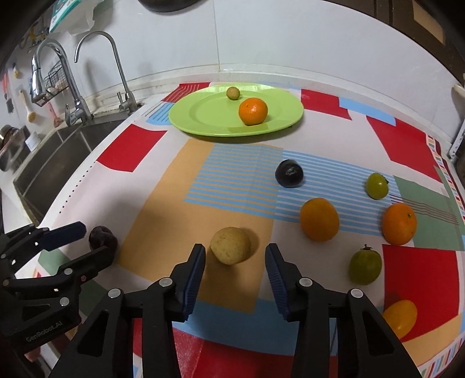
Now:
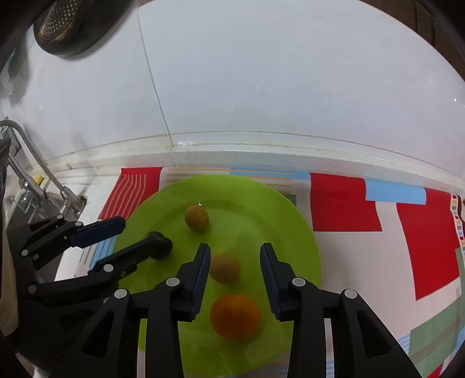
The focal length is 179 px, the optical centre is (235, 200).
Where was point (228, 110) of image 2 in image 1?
[255, 52]
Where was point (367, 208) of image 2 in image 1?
[340, 109]
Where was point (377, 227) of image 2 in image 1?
[348, 117]
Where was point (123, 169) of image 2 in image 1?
[180, 84]
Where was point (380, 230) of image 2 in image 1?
[350, 119]
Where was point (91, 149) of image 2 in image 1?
[155, 74]
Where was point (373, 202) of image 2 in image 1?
[345, 109]
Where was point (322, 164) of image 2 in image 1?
[308, 84]
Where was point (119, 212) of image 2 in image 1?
[178, 98]
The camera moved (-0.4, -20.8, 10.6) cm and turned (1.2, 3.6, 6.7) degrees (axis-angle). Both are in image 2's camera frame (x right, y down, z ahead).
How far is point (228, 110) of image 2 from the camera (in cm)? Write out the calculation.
Match in image 1: (255, 52)
Lens distortion: too large to triangulate
Depth by eye: about 18.5 cm
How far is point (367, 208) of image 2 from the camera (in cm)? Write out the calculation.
Match in image 1: (340, 109)
Lens distortion: too large to triangulate
Depth by eye: about 19.0 cm
